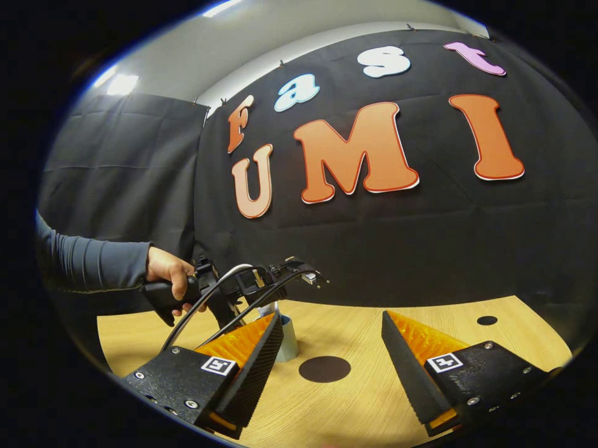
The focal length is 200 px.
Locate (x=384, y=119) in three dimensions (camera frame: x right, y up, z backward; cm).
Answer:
(21.2, 31.9, -43.1)

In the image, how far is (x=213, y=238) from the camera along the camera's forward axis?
0.972m

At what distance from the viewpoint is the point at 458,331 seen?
25.3cm

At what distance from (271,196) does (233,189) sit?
27.1 cm

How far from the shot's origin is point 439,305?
0.403 meters

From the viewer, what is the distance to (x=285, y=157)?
2.140ft

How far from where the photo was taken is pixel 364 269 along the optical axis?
523 millimetres

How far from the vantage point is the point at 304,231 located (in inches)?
25.01

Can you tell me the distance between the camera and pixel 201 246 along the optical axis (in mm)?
1000

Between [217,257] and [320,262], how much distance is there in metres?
0.620

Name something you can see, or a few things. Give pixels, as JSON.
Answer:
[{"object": "cup", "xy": [287, 338]}]

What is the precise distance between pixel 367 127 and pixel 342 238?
36.2 cm

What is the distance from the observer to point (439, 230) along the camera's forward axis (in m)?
0.386

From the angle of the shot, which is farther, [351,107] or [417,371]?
[351,107]

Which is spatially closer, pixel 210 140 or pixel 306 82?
pixel 306 82

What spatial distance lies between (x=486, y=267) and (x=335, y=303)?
46.8cm

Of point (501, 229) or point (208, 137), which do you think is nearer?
point (501, 229)

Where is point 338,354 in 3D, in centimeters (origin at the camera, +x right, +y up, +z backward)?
(6.3, -27.8, -29.8)
